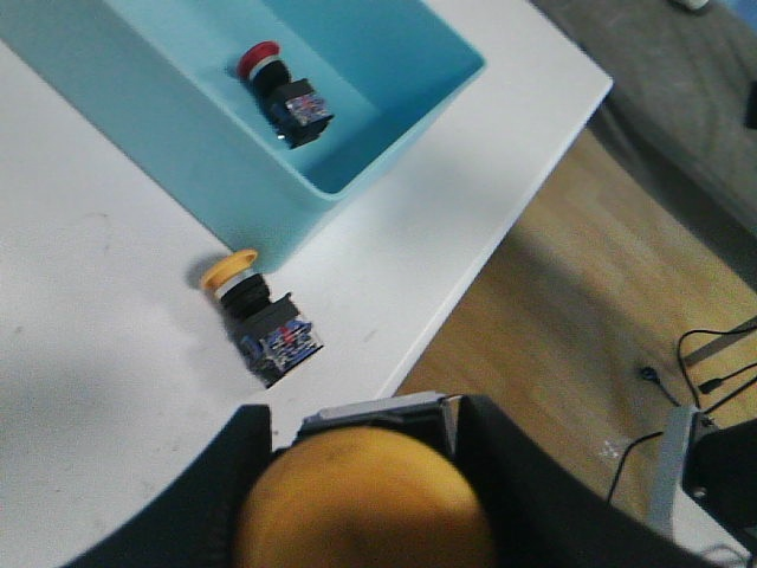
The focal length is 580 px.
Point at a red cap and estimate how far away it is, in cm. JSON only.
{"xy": [269, 47], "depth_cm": 45.7}
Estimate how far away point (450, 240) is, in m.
0.501
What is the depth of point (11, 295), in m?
0.314
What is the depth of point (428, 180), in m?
0.527
